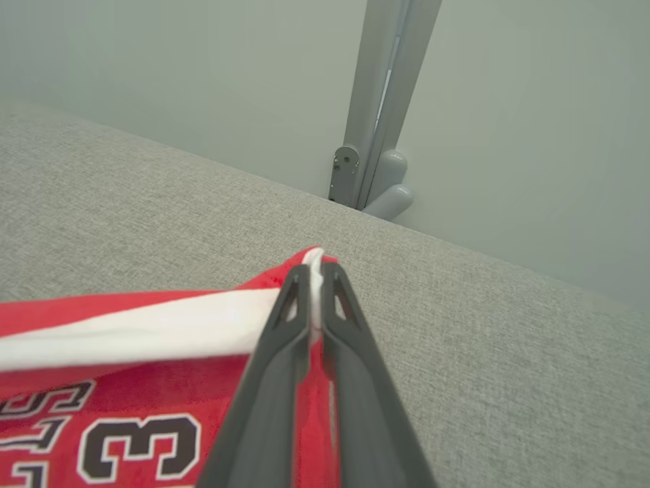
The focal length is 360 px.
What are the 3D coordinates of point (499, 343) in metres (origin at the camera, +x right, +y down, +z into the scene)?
(0.089, 0.051, 0.188)

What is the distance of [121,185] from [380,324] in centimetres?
18.6

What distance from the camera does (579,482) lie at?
0.142 meters

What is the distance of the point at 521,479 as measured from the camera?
140mm

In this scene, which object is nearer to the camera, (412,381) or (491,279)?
(412,381)

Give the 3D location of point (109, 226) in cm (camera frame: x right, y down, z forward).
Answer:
(-12.3, -1.0, 19.9)

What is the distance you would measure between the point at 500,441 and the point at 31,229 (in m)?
0.252

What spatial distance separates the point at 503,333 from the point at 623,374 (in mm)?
63

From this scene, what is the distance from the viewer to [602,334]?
0.208 metres

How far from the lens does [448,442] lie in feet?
0.474

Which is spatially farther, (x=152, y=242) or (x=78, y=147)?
(x=78, y=147)

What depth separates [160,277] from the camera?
17.9 cm

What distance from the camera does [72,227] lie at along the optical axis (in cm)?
19.4

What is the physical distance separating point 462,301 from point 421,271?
0.027 meters

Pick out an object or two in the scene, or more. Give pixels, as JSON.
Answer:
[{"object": "garment", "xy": [53, 379]}, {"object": "metal post", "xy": [375, 92]}]

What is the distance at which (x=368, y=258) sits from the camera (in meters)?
0.214

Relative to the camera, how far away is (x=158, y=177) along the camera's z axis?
0.241m
